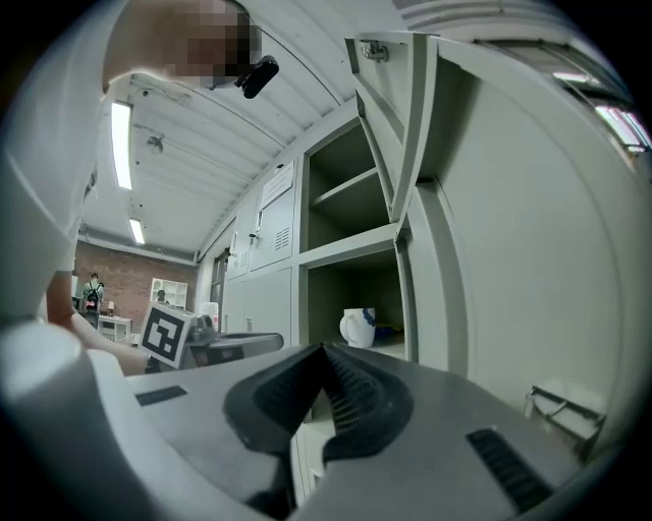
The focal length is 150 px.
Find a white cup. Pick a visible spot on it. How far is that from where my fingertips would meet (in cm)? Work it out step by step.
Where the fingertips would meet: at (316, 335), depth ≈ 10.7 cm
White cup: at (357, 325), depth ≈ 32.4 cm
Forward = object depth - fingertip depth = 32.4 - 10.7 = 21.7 cm
Right of the fingertips ≈ 7.6 cm
Down from the fingertips ≈ 8.4 cm
Distance = √(forward² + right² + down²) = √(21.7² + 7.6² + 8.4²) = 24.5 cm
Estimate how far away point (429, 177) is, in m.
0.11
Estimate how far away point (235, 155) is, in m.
1.39
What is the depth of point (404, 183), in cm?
16.9
